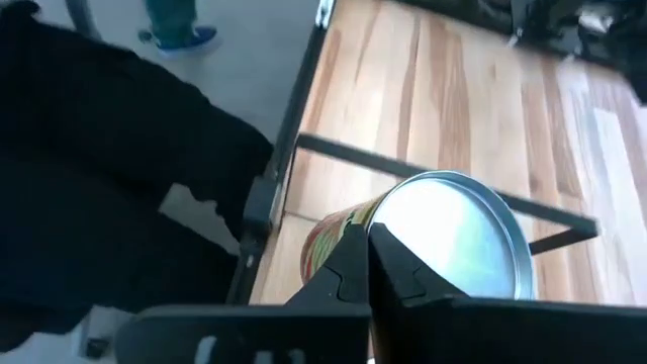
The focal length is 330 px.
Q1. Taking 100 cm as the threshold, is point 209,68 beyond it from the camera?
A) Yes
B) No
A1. A

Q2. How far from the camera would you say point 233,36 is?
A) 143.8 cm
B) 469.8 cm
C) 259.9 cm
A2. A

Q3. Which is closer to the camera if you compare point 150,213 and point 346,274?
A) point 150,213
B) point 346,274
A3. B

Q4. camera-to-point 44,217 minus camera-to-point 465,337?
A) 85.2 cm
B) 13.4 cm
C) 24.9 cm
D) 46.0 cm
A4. D

